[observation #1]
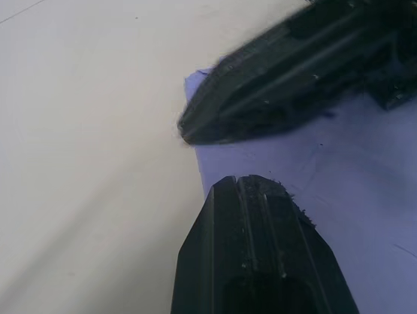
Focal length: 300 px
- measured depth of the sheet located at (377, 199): 91 millimeters
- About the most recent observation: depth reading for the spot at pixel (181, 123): 109 millimeters
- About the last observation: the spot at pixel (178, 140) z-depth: 121 millimeters
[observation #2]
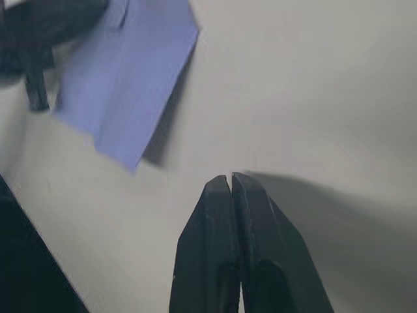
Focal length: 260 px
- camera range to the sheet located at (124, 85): 159 millimeters
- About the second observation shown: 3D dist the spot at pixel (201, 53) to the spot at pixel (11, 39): 146 millimeters
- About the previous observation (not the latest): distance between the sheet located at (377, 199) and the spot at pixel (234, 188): 49 millimeters
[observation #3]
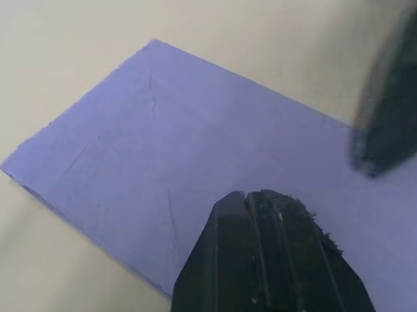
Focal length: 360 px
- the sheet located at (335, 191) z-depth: 97 millimeters
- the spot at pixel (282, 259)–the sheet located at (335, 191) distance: 42 millimeters
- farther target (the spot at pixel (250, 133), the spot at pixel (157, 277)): The spot at pixel (250, 133)
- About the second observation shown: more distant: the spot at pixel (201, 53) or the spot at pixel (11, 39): The spot at pixel (11, 39)
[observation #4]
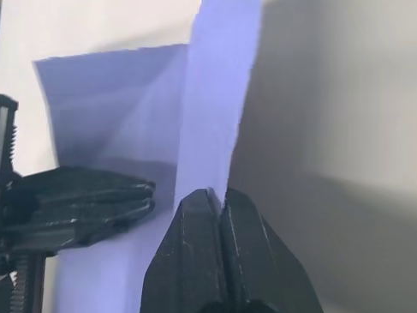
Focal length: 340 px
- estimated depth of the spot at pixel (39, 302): 158 millimeters
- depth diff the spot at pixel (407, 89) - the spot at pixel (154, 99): -65 millimeters
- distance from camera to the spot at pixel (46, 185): 140 millimeters
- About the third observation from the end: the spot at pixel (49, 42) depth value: 185 millimeters
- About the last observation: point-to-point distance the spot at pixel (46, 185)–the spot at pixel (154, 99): 61 millimeters
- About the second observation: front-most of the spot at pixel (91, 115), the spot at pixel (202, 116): The spot at pixel (202, 116)
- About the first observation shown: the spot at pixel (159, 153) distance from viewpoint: 118 millimeters
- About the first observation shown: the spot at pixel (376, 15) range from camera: 84 millimeters
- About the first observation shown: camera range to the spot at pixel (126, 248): 97 millimeters
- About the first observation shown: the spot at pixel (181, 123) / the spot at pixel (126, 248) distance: 47 millimeters
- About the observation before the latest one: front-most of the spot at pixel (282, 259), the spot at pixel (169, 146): The spot at pixel (282, 259)
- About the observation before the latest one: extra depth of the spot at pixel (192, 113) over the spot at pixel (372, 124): 25 millimeters
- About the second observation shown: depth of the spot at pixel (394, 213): 82 millimeters
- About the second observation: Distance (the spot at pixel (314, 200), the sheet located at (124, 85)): 127 millimeters
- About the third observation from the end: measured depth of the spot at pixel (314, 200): 96 millimeters
